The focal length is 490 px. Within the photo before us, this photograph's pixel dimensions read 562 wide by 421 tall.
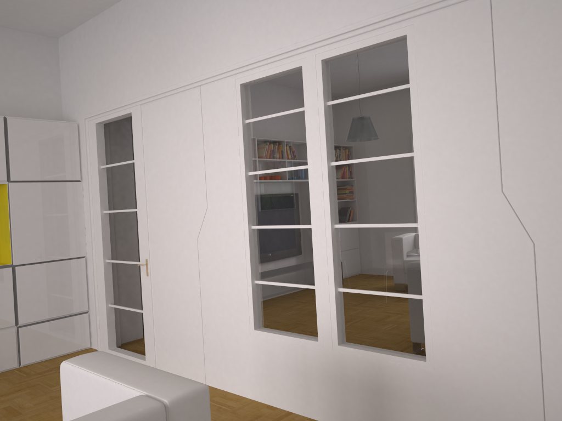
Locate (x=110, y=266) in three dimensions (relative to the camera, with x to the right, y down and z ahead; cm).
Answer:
(-180, 70, 512)

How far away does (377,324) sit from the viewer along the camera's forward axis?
297cm

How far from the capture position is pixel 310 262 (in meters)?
3.30

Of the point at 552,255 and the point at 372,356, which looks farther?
the point at 372,356

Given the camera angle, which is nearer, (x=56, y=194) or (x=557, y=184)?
(x=557, y=184)

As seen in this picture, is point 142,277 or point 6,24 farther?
point 6,24

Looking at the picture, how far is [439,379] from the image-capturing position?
105 inches

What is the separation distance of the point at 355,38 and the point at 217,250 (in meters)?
1.93

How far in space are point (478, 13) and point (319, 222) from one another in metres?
1.51

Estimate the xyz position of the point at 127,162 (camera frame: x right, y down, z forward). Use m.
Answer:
(-1.51, -0.37, 4.77)

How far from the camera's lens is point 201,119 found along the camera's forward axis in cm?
394

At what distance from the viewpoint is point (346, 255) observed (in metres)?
3.11

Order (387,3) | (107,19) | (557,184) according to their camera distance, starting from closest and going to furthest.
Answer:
(557,184) < (387,3) < (107,19)

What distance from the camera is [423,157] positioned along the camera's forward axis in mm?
2687

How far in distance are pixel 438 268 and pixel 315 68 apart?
1468 millimetres

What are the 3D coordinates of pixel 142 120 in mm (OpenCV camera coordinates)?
(-1285, -743, 4512)

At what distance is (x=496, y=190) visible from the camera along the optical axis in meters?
2.43

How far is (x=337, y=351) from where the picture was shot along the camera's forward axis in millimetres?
3128

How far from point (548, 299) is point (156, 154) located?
130 inches

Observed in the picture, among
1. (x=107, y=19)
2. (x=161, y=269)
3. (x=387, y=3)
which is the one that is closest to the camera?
(x=387, y=3)

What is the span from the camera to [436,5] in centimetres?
259

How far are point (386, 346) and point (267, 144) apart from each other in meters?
1.60

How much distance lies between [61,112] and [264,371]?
3.87 meters
